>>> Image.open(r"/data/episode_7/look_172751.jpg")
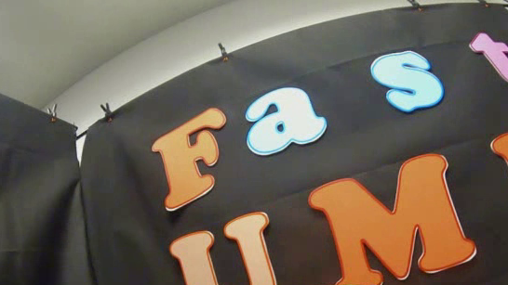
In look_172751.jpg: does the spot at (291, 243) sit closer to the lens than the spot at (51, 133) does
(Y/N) Y
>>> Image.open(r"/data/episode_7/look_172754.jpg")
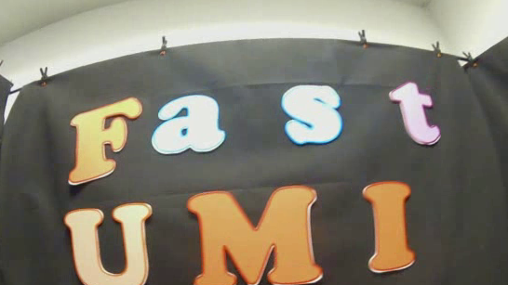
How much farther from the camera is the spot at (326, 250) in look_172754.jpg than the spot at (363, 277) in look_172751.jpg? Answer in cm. 17.0
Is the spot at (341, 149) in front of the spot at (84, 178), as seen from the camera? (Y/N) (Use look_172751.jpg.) Y
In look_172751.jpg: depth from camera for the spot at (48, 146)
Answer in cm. 109.7
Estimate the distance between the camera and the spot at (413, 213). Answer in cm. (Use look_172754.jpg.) 87.5
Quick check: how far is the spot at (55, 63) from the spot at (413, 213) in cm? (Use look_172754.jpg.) 202.0
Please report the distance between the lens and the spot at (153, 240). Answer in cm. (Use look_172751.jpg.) 95.7
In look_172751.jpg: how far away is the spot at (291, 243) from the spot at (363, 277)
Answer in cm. 22.0
